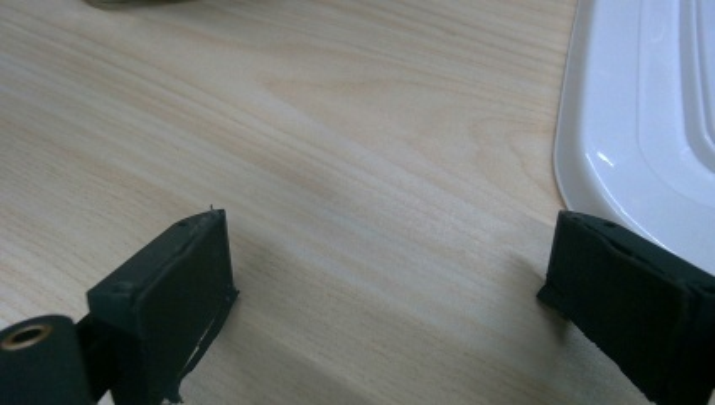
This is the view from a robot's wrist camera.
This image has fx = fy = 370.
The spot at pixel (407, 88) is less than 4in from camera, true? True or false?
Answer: False
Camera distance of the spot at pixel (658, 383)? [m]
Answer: 0.061m
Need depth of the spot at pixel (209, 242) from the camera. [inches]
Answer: 2.9in
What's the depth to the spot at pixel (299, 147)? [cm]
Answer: 12.1cm
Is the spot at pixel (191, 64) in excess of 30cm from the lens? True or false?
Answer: False
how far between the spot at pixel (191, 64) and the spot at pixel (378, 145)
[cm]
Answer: 8.1cm
